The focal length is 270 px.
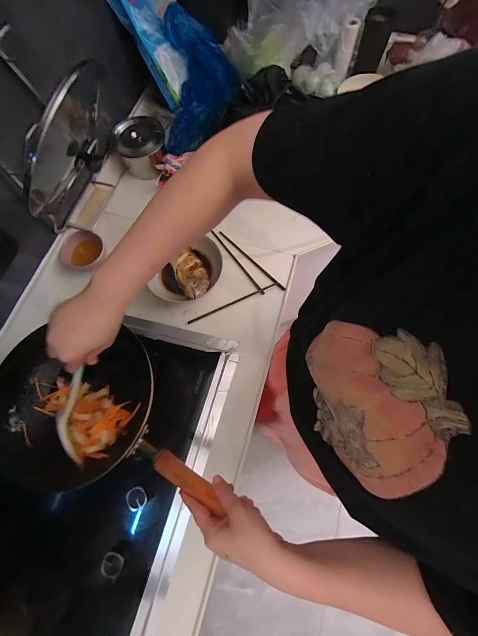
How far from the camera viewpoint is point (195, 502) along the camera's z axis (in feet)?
1.241

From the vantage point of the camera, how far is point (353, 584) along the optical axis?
298mm

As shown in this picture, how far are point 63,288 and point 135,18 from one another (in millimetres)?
724

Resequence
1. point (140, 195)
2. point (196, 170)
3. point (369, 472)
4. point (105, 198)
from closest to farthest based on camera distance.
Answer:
point (369, 472)
point (196, 170)
point (105, 198)
point (140, 195)

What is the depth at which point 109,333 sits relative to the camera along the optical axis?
1.144 ft

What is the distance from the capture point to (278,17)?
776 mm

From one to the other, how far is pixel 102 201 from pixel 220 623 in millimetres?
1528

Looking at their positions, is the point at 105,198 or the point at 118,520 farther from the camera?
the point at 105,198

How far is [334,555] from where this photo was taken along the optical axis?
1.044ft

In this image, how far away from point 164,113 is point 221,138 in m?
0.774

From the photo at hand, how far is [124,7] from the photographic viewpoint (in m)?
0.681

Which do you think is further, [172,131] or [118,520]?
[172,131]

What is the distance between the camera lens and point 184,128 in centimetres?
79.0

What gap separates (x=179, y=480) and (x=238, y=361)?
0.291 meters

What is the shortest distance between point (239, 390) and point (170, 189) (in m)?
0.463

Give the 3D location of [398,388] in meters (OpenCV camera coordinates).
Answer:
(0.134, 0.060, 0.230)

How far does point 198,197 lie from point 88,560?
0.681 meters

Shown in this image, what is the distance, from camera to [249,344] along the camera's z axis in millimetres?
661

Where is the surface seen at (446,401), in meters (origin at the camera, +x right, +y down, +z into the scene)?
(0.153, 0.062, 0.202)

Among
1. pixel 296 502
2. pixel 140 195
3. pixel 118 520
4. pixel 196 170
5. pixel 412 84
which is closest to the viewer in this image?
pixel 412 84

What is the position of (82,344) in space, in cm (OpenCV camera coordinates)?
(-19.3, 3.3, 33.6)

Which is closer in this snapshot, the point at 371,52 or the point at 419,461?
the point at 419,461

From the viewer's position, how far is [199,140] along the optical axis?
0.814m
